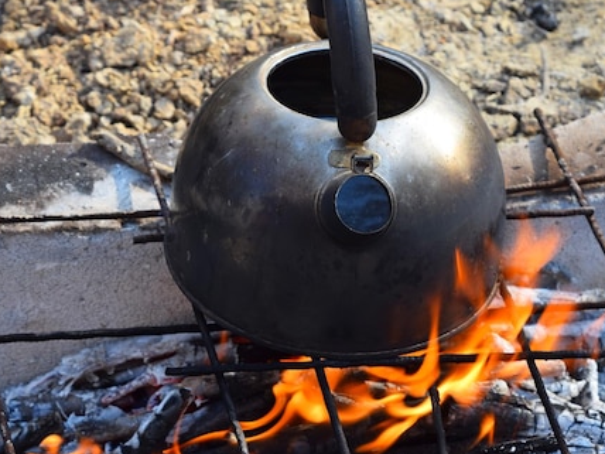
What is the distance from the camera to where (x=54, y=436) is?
8.43ft

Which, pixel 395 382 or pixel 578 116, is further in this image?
pixel 578 116

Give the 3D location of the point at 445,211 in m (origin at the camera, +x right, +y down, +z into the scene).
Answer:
(0.28, -0.03, 1.96)

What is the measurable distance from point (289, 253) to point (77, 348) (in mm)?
1114

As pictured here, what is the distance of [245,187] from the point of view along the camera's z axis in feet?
6.39

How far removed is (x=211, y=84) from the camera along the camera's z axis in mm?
3222

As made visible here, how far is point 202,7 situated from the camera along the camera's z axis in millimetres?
3525

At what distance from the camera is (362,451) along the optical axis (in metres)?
2.40

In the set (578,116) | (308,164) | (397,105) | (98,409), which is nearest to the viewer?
(308,164)

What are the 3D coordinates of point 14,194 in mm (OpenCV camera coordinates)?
(-749, -85, 2684)

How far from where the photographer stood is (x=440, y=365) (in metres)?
2.46

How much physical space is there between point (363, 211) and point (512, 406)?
0.86 m

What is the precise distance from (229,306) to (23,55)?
1685 mm

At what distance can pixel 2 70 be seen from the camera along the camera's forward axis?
10.8ft

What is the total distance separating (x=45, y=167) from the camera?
276cm

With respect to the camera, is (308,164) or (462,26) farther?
(462,26)

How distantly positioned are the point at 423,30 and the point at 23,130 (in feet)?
4.59

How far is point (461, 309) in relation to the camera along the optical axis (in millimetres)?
2088

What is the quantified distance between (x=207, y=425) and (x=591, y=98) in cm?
166

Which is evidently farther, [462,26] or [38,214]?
[462,26]

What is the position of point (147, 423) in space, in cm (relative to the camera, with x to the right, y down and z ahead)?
(-37, 47, 246)

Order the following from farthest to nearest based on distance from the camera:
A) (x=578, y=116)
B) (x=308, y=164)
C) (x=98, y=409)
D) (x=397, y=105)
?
(x=578, y=116) > (x=98, y=409) > (x=397, y=105) > (x=308, y=164)

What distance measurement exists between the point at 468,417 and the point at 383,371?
0.23 meters
